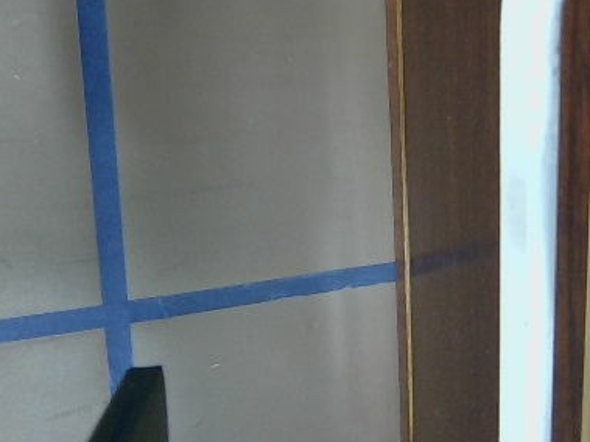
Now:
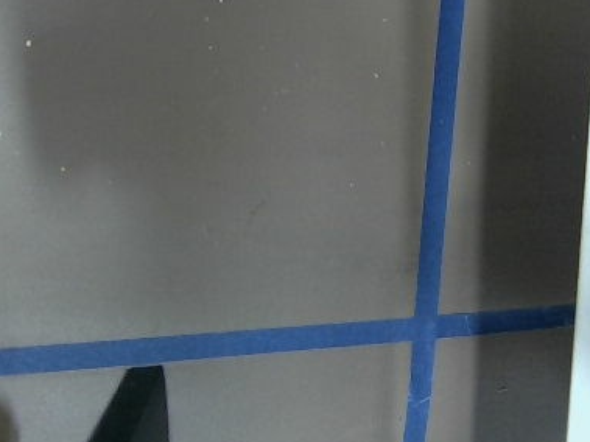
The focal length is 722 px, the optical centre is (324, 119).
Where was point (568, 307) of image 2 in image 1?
[270, 282]
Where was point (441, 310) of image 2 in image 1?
[131, 296]
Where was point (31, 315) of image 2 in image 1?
out of view
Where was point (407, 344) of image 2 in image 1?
[99, 331]
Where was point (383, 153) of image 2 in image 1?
[39, 151]
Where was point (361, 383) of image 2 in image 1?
[55, 372]
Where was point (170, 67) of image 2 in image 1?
out of view
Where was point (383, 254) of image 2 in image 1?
[57, 248]
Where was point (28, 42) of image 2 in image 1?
out of view
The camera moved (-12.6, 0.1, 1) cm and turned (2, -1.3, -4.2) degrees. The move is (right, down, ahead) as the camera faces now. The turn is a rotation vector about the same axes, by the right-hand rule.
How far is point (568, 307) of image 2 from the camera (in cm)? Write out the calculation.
Match in image 1: (270, 282)
Lens distortion: small
Corrected for the turn = (270, 282) rotated by (-2, 1.3, 4.2) degrees = (273, 305)
Parallax in x = 273 − 568 = -295 px
Pixels from centre = 273 − 324 = -51 px
Depth = (focal length × move right − pixels from centre × move ahead) / parallax = (722 × (-12.6) − (-51) × 1) / (-295) = (-9097.2 − (-51)) / (-295) = -9046.2 / (-295) = 30.7 cm
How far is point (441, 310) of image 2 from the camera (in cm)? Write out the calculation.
Match in image 1: (131, 296)
Lens distortion: small
Corrected for the turn = (131, 296) rotated by (-2, 1.3, 4.2) degrees = (133, 308)
Parallax in x = 133 − 441 = -308 px
Pixels from centre = 133 − 324 = -191 px
Depth = (focal length × move right − pixels from centre × move ahead) / parallax = (722 × (-12.6) − (-191) × 1) / (-308) = (-9097.2 − (-191)) / (-308) = -8906.2 / (-308) = 28.9 cm
